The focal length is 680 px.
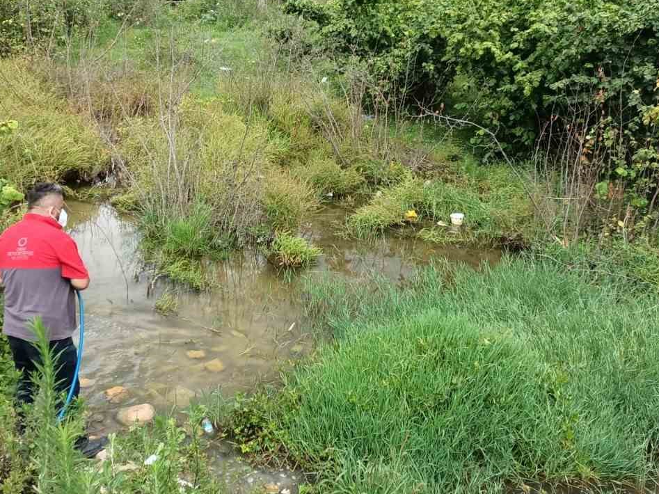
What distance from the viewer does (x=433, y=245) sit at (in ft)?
25.5

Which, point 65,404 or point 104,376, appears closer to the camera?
point 65,404

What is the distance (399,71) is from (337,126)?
54.0 inches

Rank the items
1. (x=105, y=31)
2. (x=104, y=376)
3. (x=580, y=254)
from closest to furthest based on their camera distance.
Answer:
(x=104, y=376), (x=580, y=254), (x=105, y=31)

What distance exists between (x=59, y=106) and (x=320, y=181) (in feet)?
12.5

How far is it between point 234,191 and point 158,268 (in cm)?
119

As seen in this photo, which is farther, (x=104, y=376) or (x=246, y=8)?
(x=246, y=8)

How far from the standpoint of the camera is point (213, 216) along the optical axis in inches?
287

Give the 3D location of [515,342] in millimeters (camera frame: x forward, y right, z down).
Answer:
(4516, 1213, 627)

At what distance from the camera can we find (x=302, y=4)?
11510 mm

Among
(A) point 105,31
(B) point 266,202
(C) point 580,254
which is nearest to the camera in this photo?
(C) point 580,254

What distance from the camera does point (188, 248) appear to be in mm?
7016

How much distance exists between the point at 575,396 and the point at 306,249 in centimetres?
353

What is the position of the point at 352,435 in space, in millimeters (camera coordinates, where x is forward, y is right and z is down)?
(3899, 129, 1080)

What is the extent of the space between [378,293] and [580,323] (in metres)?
1.71

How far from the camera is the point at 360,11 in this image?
11027 mm

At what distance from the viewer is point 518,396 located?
13.3 ft

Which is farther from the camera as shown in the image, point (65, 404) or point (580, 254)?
point (580, 254)

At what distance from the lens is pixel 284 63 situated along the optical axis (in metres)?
10.7

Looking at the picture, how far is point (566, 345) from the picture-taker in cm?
486

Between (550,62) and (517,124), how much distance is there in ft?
3.32

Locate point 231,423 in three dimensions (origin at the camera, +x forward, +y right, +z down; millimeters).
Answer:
(4270, -624, 1120)

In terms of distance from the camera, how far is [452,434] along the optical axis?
3.89 meters
